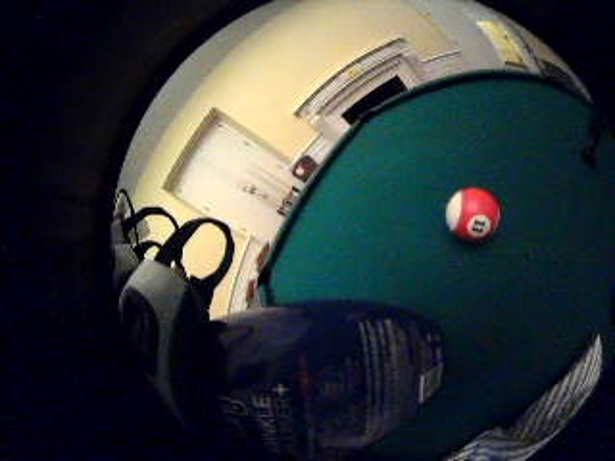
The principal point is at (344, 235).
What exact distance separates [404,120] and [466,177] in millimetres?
421

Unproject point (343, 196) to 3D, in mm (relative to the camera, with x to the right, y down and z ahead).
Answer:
(-4, -122, 451)

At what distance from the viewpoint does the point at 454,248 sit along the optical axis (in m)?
0.157

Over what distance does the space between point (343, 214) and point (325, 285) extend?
195 mm

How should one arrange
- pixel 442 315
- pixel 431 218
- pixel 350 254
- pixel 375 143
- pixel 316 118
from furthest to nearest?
1. pixel 316 118
2. pixel 375 143
3. pixel 350 254
4. pixel 431 218
5. pixel 442 315

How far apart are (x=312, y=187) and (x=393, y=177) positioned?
1.487ft

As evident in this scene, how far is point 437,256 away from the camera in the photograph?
0.171 m

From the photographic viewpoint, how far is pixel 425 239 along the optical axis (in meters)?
0.195

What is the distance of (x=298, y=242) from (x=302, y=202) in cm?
22.4

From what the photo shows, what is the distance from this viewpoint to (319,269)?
1.162 ft

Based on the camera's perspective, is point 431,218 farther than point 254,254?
No

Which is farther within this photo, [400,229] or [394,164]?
[394,164]

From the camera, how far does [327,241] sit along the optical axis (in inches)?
15.41

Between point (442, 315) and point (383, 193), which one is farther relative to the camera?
point (383, 193)

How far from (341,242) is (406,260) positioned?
174 millimetres

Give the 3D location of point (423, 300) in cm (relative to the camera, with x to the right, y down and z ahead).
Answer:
(9.8, 8.1, 15.7)

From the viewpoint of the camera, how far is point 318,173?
674 mm

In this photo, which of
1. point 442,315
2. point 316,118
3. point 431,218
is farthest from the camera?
point 316,118

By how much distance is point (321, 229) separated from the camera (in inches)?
17.58

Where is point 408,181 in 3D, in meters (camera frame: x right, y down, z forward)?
(0.132, -0.112, 0.275)

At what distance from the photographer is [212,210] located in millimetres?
1904

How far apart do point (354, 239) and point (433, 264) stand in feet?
0.575

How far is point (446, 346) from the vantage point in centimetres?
10.7
